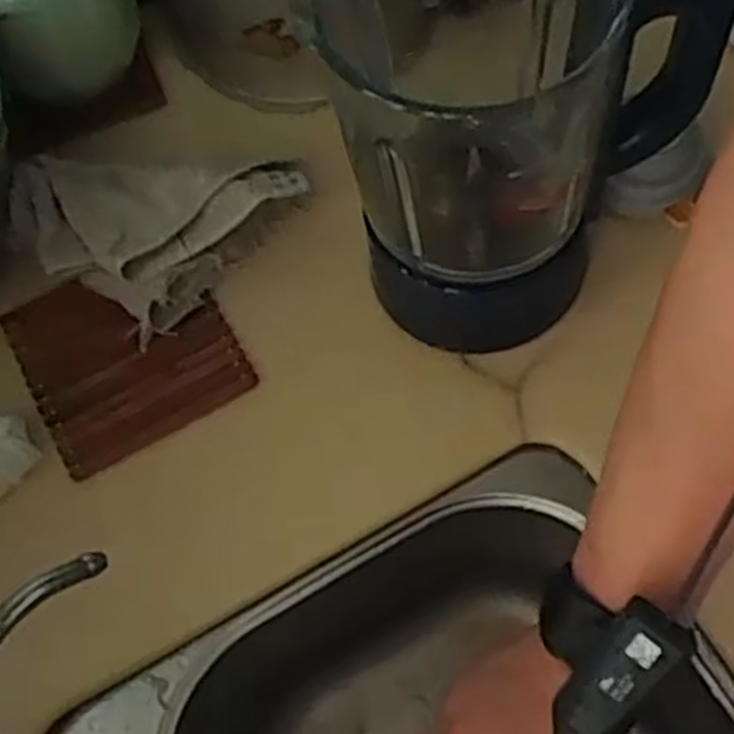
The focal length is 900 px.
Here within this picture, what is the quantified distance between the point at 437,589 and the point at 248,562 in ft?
0.545

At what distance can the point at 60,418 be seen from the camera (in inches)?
23.86

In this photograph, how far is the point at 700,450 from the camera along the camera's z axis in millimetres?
359

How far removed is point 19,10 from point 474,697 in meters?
0.527

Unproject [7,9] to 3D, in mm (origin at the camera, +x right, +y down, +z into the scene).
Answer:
(-237, -237, 627)

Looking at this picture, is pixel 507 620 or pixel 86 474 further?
pixel 507 620

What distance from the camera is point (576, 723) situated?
0.376 m

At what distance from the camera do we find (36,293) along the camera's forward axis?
635 millimetres

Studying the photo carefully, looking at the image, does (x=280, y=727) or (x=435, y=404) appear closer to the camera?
(x=435, y=404)

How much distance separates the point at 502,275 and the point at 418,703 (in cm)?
35.2

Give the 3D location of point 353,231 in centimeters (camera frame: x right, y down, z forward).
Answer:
(-0.9, -9.6, 64.3)

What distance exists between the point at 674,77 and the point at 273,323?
11.89 inches

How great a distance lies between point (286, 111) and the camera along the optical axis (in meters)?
0.696

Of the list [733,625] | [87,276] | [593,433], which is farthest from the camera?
[87,276]

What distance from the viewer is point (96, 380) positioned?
2.023 feet

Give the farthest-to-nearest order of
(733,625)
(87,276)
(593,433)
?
(87,276) > (593,433) > (733,625)

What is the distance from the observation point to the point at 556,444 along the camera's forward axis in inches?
22.85

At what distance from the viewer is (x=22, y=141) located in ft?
2.329

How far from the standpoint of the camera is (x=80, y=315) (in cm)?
63.4

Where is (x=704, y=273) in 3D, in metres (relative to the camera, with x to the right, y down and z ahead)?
(0.127, -0.035, 0.331)

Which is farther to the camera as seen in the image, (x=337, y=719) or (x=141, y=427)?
(x=337, y=719)

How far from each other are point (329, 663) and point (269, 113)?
0.419 metres

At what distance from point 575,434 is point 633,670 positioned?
0.228 m
